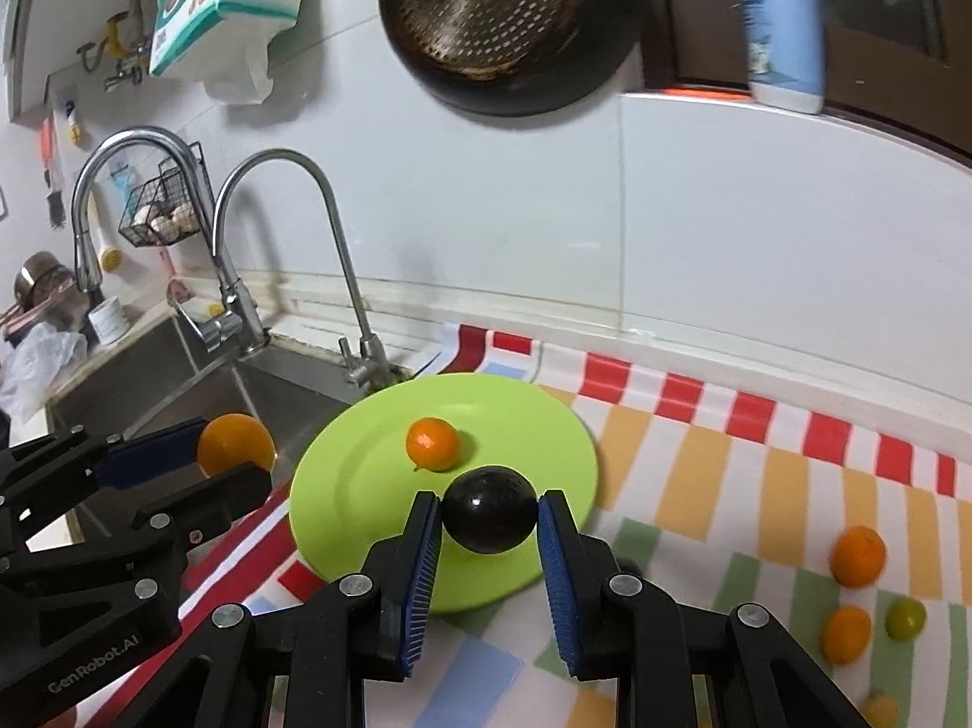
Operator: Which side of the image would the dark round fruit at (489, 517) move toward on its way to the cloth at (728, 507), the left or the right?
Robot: right
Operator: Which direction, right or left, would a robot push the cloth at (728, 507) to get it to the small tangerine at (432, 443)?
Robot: left
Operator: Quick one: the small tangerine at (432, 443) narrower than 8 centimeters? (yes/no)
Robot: Yes
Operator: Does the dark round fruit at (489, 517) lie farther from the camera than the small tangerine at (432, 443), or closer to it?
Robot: closer
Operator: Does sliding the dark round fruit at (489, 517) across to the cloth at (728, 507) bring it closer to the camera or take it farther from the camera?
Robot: farther
